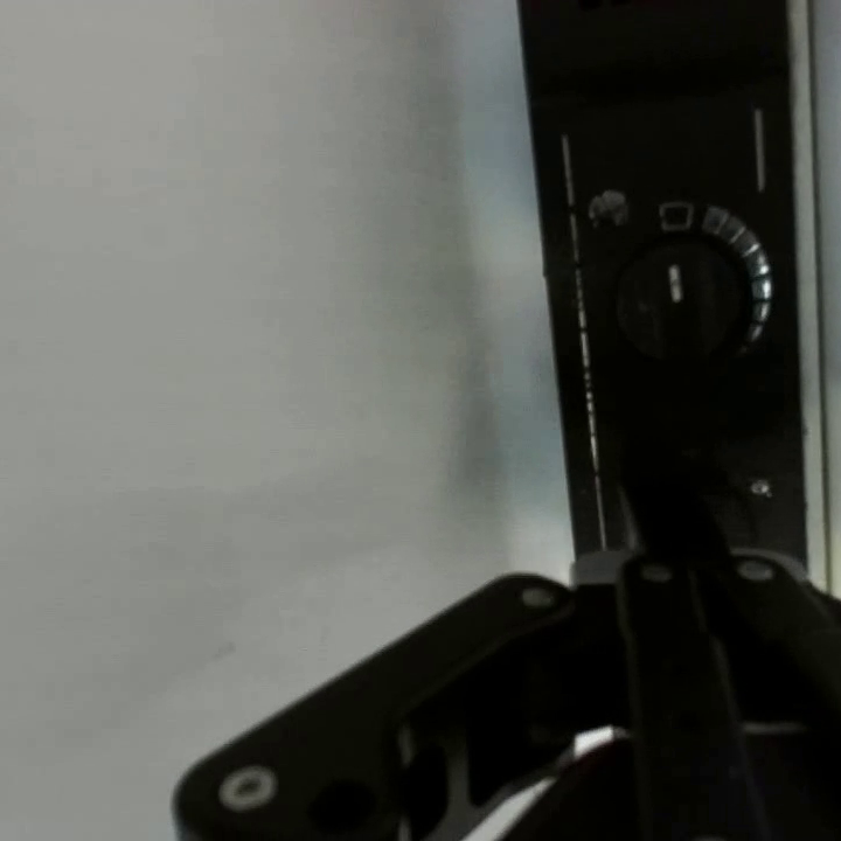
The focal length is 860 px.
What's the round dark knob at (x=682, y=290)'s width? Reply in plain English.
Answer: In reality, the round dark knob at (x=682, y=290) is 1.0 inches wide.
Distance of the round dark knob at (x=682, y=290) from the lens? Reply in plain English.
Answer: The estimated depth of the round dark knob at (x=682, y=290) from the camera is 6.6 inches.
